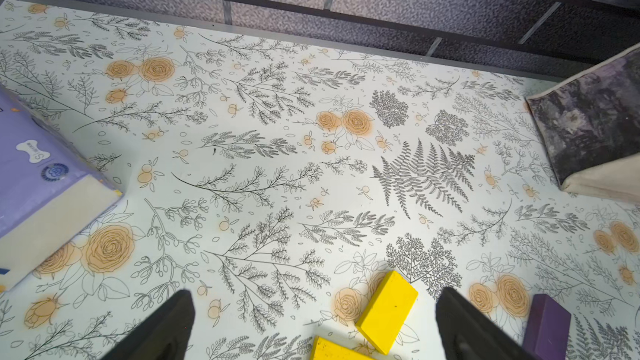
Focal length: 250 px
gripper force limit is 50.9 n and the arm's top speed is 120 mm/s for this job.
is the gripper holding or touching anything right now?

no, nothing

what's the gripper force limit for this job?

50.9 n

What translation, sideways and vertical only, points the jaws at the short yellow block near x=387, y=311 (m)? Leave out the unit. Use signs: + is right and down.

0.070, 0.133

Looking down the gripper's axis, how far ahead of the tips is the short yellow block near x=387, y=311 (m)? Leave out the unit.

0.083

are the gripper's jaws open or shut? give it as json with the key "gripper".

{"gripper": "open"}

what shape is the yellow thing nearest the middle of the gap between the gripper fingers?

it's a rectangular block.

